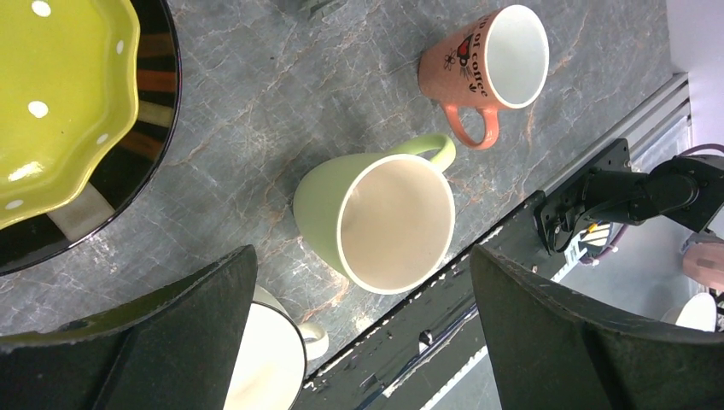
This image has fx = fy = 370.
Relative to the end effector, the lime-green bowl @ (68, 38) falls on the left.
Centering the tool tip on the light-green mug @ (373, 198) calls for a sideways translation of 0.007 metres to the right.
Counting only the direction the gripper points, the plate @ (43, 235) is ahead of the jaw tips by 0.031 metres.
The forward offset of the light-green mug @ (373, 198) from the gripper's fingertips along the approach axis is 0.105 metres.
